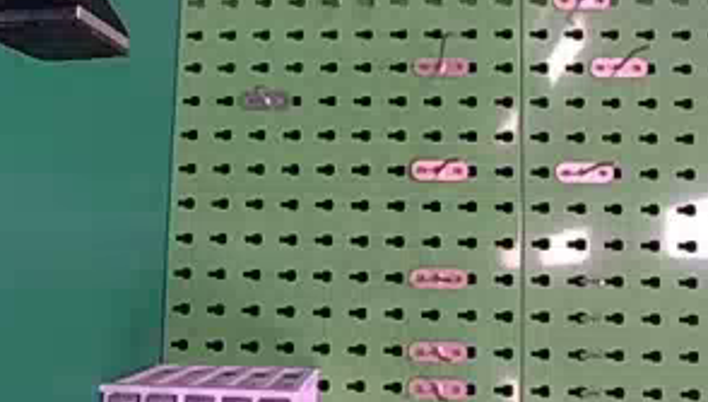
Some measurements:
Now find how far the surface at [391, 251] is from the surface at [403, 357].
~145 mm
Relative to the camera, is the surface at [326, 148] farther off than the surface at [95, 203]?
yes
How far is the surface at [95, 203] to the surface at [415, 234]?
Approximately 393 mm.
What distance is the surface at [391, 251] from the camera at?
The camera is 712 mm from the surface at [391, 251].
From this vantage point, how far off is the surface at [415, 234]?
It's roughly 713 mm from the lens.
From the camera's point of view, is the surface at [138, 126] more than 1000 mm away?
no
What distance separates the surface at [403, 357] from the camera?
The camera is 690 mm from the surface at [403, 357].
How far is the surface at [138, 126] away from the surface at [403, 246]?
They're about 373 mm apart.
